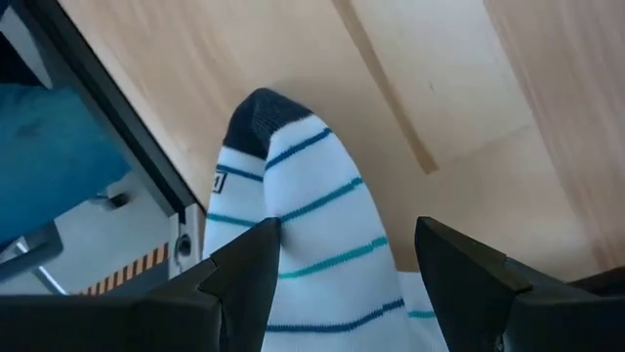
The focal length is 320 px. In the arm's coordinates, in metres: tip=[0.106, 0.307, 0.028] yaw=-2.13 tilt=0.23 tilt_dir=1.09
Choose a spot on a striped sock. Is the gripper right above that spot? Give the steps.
Striped sock: pixel (312, 243)
Where the gripper would land: (348, 231)
Gap right in the image: about -0.012 m
Gap up in the image: about -0.004 m
Image right, in the arm's axes = (cos(yaw), sin(yaw)) = (cos(-2.13), sin(-2.13)) = (-0.531, -0.848)
Image up, in the arm's axes = (-sin(yaw), cos(yaw)) = (0.848, -0.531)
Move = gap right * image right + gap up * image up = -0.012 * (-0.531, -0.848) + (-0.004) * (0.848, -0.531) = (0.003, 0.012) m
New position = tip + move = (0.106, 0.307) + (0.003, 0.012) = (0.109, 0.319) m
Length of the move = sqrt(0.003^2 + 0.012^2) = 0.012 m
Lined up (within 0.02 m)? 0.012 < 0.02, so yes
